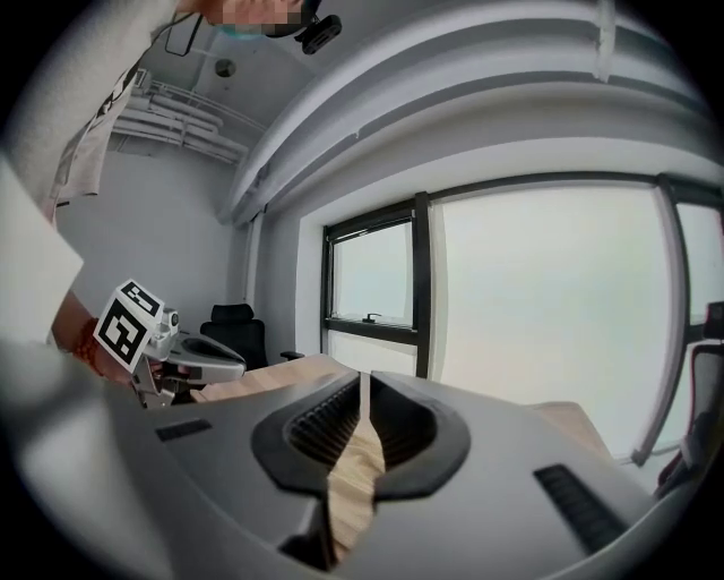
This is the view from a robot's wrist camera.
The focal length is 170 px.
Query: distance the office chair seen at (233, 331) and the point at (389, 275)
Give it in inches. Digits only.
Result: 50.7
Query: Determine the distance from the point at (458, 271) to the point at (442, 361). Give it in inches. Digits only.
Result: 21.8
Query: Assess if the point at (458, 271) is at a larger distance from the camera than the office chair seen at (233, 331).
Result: no
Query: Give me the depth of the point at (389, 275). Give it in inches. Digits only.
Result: 47.3
